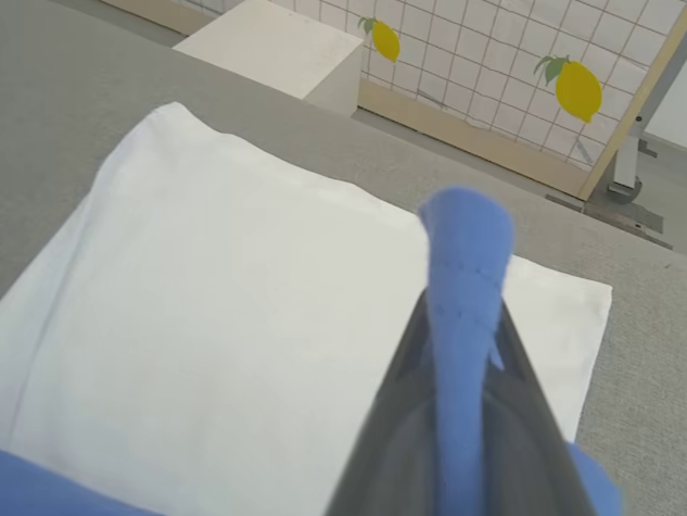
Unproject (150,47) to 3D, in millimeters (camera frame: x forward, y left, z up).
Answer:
(500, 166, 185)

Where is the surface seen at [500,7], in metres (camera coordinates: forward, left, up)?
(0.767, -0.235, 0.377)

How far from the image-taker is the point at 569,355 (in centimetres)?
31.5

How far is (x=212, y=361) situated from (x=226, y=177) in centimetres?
13.9

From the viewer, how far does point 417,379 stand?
3.22 inches

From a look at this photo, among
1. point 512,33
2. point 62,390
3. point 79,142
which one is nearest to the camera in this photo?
point 62,390

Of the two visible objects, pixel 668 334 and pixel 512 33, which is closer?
pixel 668 334

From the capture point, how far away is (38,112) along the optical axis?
0.425m

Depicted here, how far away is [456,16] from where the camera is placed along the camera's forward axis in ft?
2.678

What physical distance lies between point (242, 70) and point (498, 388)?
33.16 inches

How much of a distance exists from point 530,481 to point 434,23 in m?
0.888

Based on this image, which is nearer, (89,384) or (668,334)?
(89,384)

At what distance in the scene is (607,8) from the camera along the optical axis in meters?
0.691

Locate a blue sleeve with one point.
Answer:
(465, 236)

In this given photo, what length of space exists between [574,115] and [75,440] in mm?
807

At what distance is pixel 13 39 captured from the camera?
0.492 m

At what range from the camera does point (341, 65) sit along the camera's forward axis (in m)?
0.894

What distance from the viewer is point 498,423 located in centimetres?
7.2
